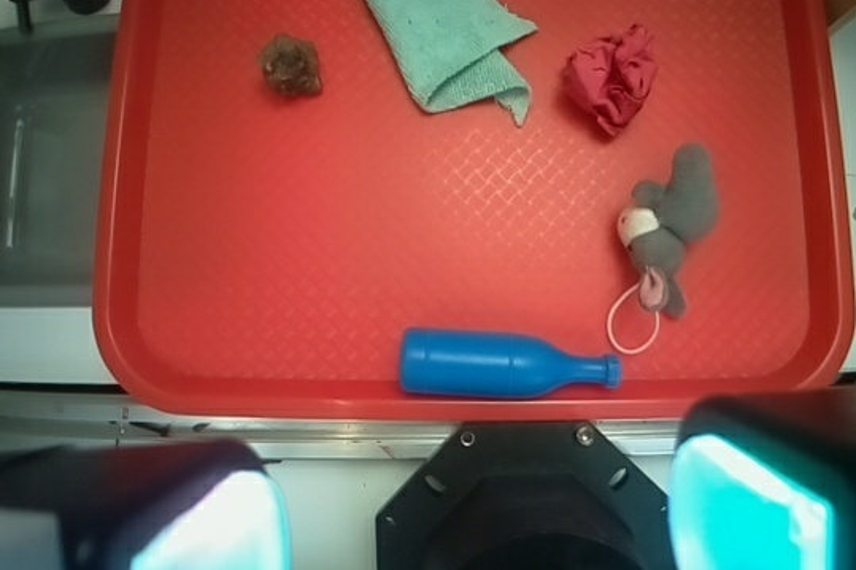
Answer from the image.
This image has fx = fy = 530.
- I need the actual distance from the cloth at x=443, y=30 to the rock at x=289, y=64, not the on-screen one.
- Estimated: 3.3 inches.
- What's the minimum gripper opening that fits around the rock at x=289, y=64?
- I'd estimate 1.2 inches.
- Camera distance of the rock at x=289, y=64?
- 10.3 inches.
